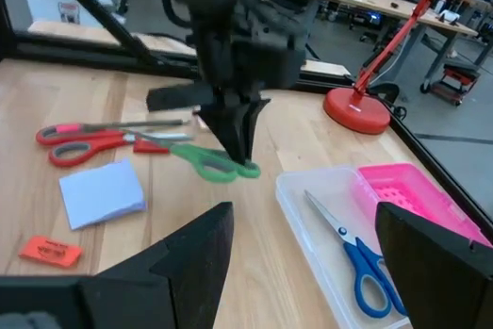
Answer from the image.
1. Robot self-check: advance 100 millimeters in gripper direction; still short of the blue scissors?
yes
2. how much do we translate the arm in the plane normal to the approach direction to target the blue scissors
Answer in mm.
98 right; 184 down
